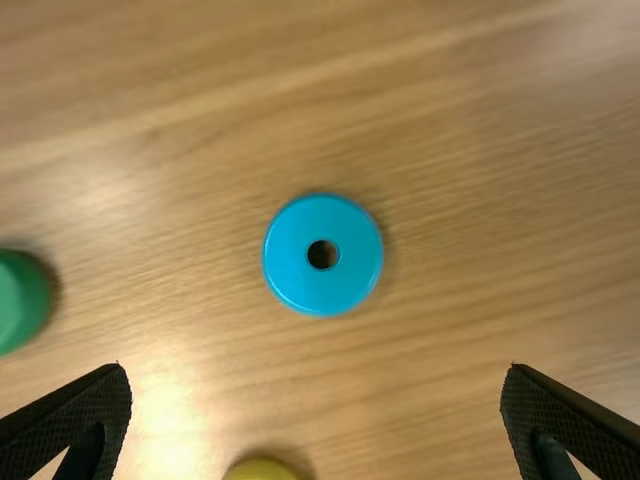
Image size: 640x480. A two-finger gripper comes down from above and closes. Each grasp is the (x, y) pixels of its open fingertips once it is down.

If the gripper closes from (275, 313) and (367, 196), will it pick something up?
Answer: Yes

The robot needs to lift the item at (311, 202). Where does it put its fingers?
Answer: [[250, 228], [396, 279]]

